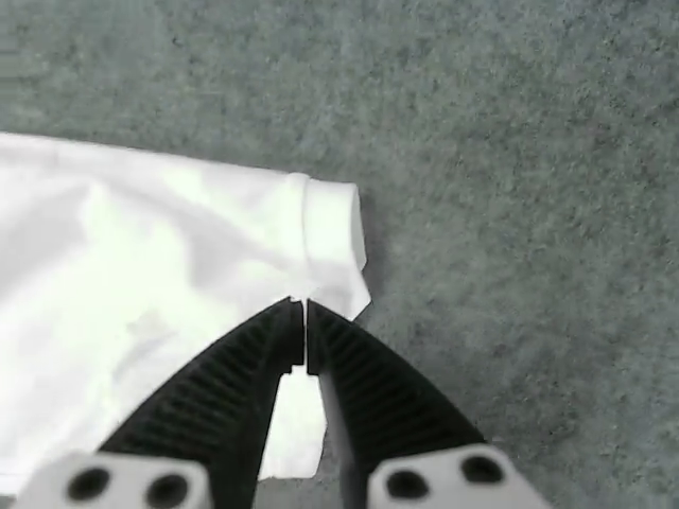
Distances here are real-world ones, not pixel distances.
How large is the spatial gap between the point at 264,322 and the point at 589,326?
0.164 meters

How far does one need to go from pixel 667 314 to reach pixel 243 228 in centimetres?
19.0

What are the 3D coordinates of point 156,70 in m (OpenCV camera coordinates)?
(-0.065, -0.065, 0.178)

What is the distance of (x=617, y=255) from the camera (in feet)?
0.679

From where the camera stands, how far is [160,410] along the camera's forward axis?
3.53 inches

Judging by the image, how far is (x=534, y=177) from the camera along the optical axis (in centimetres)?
19.6

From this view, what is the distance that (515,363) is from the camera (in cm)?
21.9

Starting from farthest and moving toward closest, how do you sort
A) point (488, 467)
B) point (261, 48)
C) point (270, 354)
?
point (261, 48) → point (270, 354) → point (488, 467)

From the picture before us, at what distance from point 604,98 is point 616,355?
0.115 metres

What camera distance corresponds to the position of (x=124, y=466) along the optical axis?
74mm

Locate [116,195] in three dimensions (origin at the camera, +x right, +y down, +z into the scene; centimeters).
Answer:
(-8.5, -2.1, 19.0)

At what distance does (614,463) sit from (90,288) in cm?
25.7

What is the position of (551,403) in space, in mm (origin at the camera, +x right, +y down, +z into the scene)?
(101, 72, 225)

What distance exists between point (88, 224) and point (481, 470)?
172mm

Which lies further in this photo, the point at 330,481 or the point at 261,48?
the point at 330,481

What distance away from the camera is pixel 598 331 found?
8.56 inches

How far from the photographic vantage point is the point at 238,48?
0.178 meters

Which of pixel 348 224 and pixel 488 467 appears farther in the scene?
pixel 348 224

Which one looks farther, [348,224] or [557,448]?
[557,448]

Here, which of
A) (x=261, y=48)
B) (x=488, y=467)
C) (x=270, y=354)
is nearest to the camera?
(x=488, y=467)

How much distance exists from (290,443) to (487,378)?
0.094 metres

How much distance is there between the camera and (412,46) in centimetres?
18.0

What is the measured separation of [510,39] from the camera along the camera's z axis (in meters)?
0.181
